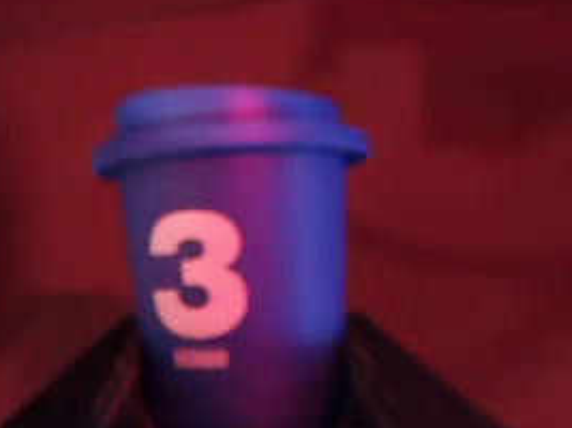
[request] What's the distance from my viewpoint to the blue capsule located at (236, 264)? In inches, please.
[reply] around 4.3 inches
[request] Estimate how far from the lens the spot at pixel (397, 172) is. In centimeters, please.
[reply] around 27.1 centimeters
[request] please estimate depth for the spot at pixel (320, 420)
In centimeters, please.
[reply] around 11.6 centimeters
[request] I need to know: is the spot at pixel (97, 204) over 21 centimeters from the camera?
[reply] yep
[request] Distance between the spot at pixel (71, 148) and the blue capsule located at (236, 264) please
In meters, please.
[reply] around 0.168 meters
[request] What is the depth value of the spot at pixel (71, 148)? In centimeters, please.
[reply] around 26.7 centimeters
